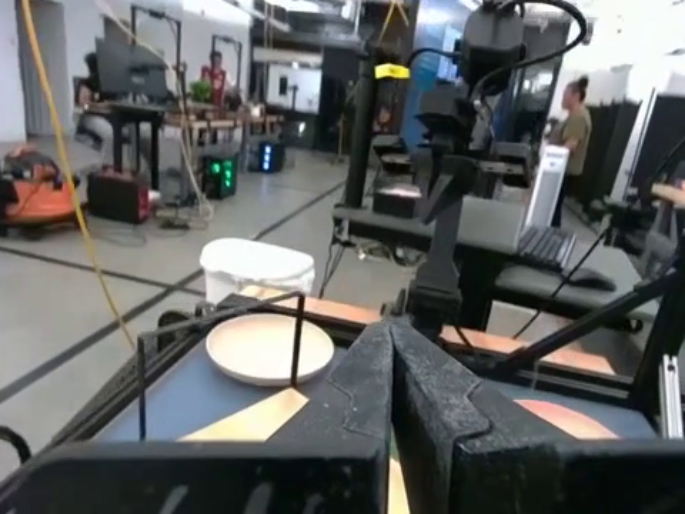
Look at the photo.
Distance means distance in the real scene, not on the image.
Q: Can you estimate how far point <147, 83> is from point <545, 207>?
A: Around 10.8 feet.
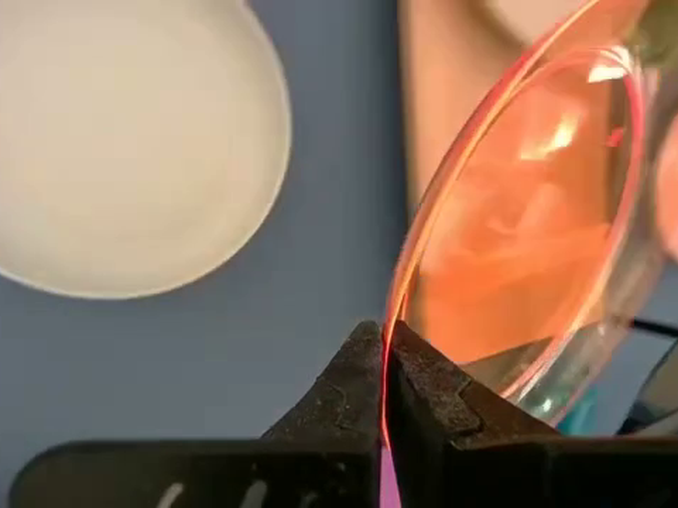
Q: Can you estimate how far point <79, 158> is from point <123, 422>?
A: Around 0.5 feet.
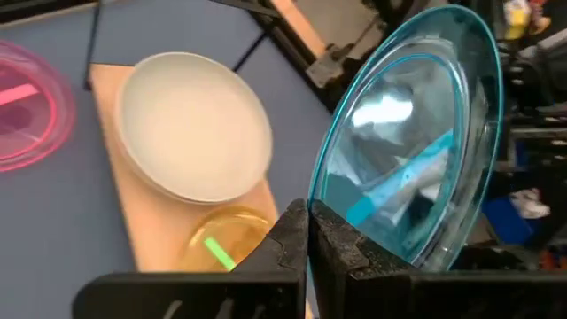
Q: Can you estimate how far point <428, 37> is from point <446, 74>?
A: Around 0.1 feet.
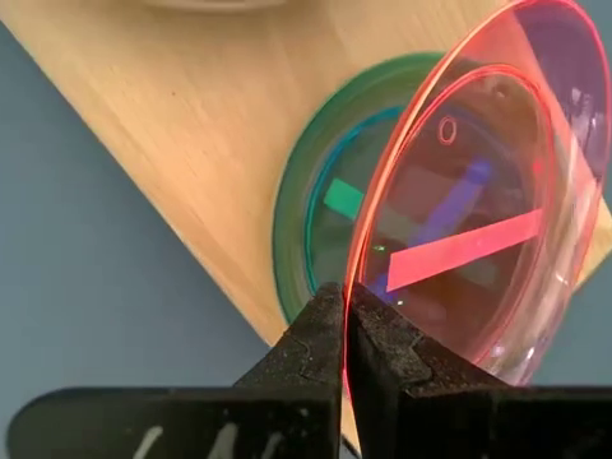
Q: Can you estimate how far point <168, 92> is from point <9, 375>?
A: Around 0.5 feet.
